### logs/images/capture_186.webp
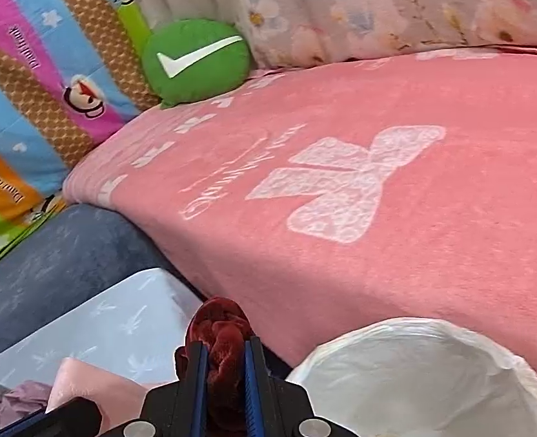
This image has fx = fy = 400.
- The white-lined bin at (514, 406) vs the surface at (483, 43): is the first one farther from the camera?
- no
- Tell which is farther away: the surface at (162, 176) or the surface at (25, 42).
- The surface at (25, 42) is farther.
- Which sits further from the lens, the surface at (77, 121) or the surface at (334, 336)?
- It would be the surface at (77, 121).
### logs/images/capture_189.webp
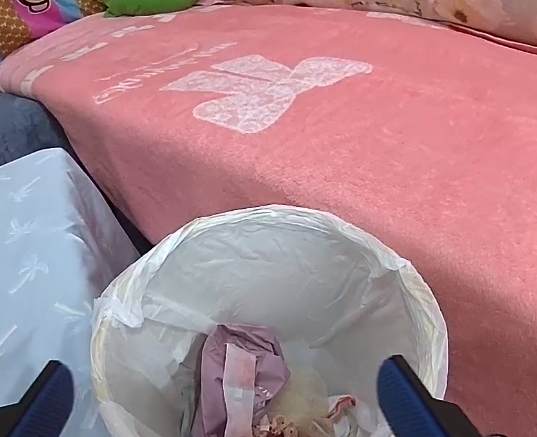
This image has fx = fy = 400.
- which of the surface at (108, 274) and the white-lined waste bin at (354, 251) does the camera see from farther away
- The surface at (108, 274) is more distant.
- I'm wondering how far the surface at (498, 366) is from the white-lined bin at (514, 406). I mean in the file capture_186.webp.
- It comes to 4.2 centimetres.
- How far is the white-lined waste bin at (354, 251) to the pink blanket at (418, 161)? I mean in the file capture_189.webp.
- Around 11.7 centimetres.
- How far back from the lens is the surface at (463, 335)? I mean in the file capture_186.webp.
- Close to 30.1 centimetres.
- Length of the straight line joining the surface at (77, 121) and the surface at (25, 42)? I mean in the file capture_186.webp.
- About 30.8 centimetres apart.
